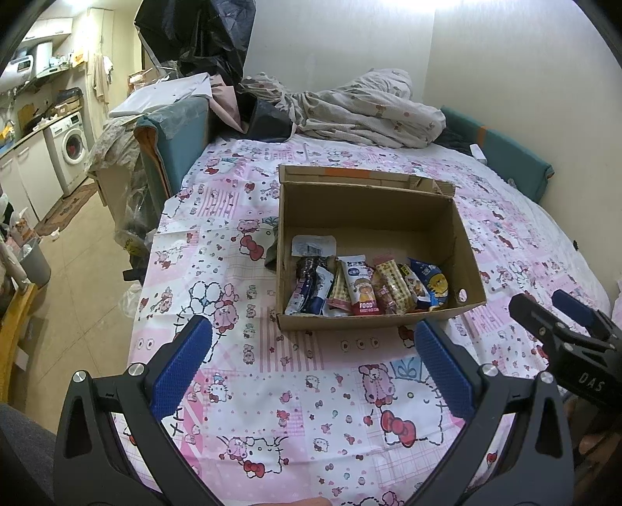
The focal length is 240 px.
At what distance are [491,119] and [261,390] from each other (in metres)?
1.610

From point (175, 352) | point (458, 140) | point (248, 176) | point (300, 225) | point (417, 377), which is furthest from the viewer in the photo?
point (458, 140)

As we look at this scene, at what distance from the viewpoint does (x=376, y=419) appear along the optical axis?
226 millimetres

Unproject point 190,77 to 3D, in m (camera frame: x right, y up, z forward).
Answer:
(-0.515, 0.724, 0.717)

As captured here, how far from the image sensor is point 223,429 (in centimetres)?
20.0

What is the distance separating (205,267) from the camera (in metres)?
0.375

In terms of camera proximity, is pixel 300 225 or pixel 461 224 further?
pixel 300 225

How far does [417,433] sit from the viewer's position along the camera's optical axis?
207mm

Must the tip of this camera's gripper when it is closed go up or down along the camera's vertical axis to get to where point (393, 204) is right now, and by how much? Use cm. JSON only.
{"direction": "up", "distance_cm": 10.5}

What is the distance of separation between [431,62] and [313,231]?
74.44 inches

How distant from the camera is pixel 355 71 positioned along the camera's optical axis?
1316 millimetres

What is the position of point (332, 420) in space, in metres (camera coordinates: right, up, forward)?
(0.024, -0.198, 0.225)

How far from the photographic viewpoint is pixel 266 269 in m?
0.391

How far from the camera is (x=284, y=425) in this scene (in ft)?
0.704

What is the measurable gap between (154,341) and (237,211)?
32.7 centimetres

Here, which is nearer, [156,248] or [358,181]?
[156,248]

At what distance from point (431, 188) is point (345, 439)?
43.9cm

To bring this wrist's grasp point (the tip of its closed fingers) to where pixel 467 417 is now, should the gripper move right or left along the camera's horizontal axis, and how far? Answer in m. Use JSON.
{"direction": "right", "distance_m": 0.048}

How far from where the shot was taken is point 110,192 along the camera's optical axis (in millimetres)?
608

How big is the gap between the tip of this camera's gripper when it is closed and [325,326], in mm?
171

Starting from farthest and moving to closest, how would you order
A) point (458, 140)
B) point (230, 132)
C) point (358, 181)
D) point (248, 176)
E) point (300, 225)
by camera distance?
point (458, 140), point (230, 132), point (248, 176), point (358, 181), point (300, 225)

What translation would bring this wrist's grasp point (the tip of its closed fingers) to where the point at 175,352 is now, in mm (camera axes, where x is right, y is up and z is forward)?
(-52, -5, -56)

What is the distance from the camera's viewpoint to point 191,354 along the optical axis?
8.5cm

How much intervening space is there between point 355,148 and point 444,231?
63.6cm

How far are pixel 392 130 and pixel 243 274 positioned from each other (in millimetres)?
964

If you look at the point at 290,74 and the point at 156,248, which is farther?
the point at 290,74

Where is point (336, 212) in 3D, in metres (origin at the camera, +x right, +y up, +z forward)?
(0.038, 0.058, 0.374)
